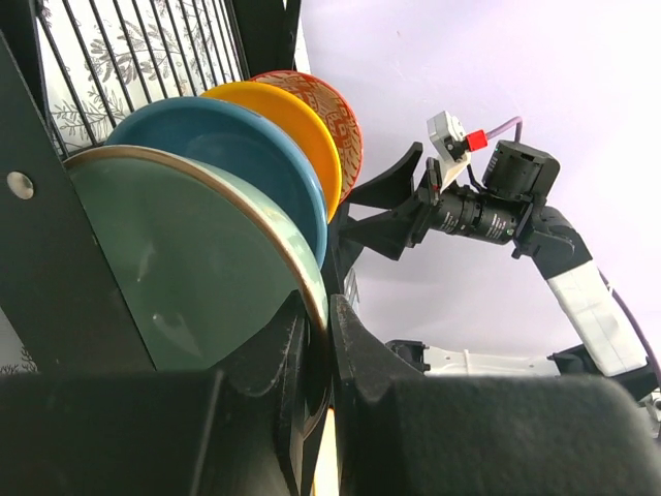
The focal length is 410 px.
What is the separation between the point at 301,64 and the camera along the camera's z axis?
63.8 cm

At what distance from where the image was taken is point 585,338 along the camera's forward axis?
20.69 inches

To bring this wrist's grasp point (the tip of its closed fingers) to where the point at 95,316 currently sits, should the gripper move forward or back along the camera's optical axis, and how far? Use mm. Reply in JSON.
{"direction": "back", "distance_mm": 18}

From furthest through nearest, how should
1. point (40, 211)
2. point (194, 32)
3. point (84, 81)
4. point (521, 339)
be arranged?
point (521, 339), point (194, 32), point (84, 81), point (40, 211)

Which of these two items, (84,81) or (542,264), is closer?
(84,81)

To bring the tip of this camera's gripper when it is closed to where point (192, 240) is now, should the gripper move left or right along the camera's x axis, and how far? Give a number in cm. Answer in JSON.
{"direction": "left", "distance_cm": 4.7}

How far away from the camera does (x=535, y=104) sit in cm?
68.0

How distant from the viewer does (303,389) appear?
0.127m

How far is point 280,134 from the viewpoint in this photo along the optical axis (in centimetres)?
17.3

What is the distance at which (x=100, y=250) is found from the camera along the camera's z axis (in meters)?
0.120

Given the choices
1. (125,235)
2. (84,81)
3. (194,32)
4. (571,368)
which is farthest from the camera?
(571,368)

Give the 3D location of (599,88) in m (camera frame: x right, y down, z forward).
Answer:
(0.451, -0.266, 0.650)

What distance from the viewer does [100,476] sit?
1.14 inches

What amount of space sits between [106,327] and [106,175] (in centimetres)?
5.0

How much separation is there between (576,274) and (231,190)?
49.6cm

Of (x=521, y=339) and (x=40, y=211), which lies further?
(x=521, y=339)

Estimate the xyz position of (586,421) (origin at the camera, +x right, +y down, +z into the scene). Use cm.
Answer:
(2.1, 1.3, 3.1)

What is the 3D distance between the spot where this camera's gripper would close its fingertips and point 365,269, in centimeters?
77.0

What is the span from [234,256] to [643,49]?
769 millimetres

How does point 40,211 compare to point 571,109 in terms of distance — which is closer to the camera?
point 40,211

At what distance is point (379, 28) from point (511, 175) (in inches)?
14.92

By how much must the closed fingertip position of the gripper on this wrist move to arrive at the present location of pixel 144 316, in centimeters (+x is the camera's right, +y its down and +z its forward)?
(-7.1, 0.8, 1.4)

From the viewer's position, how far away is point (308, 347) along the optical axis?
12.0 cm

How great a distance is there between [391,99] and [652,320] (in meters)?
0.696

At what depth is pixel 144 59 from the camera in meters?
0.255

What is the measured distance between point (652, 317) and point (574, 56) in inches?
21.68

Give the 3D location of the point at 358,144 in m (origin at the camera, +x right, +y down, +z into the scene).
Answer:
(0.028, -0.083, 0.312)
